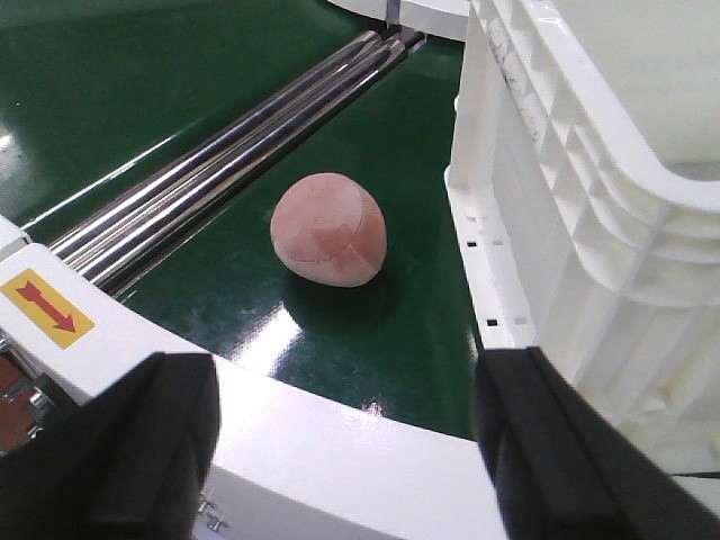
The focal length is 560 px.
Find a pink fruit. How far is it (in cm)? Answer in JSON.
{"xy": [329, 228], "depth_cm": 38.6}
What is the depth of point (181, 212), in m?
0.515
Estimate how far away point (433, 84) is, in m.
0.626
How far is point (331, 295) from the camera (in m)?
0.430
